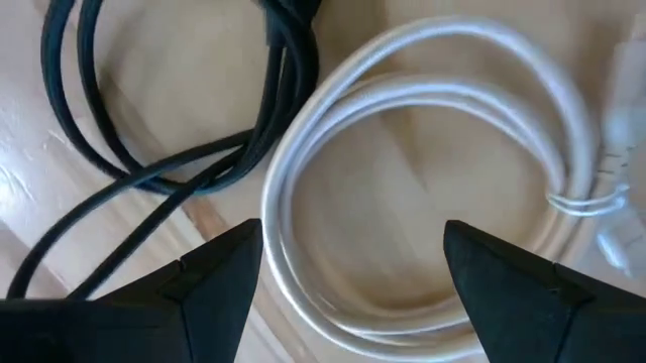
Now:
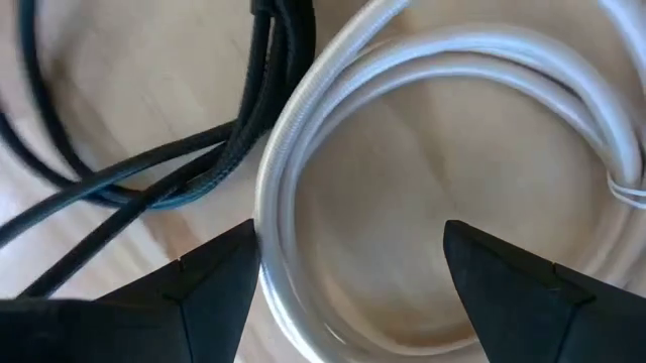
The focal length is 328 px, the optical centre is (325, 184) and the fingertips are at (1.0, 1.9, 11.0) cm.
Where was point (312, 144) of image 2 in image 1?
[314, 152]
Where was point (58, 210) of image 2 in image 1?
[115, 197]
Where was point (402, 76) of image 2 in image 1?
[389, 103]
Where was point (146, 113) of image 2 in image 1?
[180, 117]
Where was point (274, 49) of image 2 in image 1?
[284, 75]
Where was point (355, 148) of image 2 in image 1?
[349, 153]
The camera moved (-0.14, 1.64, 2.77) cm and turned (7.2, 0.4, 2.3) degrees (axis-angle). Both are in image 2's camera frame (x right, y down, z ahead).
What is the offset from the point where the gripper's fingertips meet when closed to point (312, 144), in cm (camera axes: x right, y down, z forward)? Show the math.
In image 1: (314, 152)
Lens distortion: small
With the camera's turn undone = (314, 152) rotated by (-7.2, -0.4, -2.3) degrees = (311, 194)
Disparity in y = 194 - 144 = 50 px
Pixels from centre = 194 - 184 = 10 px
Depth = (focal length * move down - pixels from centre * move ahead) / disparity = (328 * 1.64 - 10 * 2.77) / 50 = (537.92 - 27.7) / 50 = 510.22 / 50 = 10.2 cm
Right of the camera = (x - centre x) * depth / focal length = (312 - 325) * 10.2 / 328 = -0.4 cm
Down from the camera = (y - centre y) * depth / focal length = (144 - 184) * 10.2 / 328 = -1.2 cm
Offset = (right, down, depth) - fingertips = (-0.4, -1.2, 10.2) - (1.0, 1.9, 11.0) = (-1.4, -3.1, -0.8) cm
Is that point where the fingertips would close? no
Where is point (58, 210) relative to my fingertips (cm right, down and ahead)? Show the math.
In image 1: (115, 197)
Lens distortion: small
With the camera's turn undone = (115, 197) rotated by (-7.2, -0.4, -2.3) degrees = (110, 248)
Disparity in x = 110 - 58 = 52 px
Pixels from centre = 110 - 325 = -215 px
Depth = (focal length * move right - pixels from centre * move ahead) / disparity = (328 * (-0.14) - (-215) * 2.77) / 52 = (-45.92 - (-595.55)) / 52 = 549.63 / 52 = 10.6 cm
Right of the camera: about -8.8 cm
Down from the camera: about 0.8 cm
Offset = (right, down, depth) - fingertips = (-8.8, 0.8, 10.6) - (1.0, 1.9, 11.0) = (-9.8, -1.1, -0.4) cm
Is that point where the fingertips would close? no
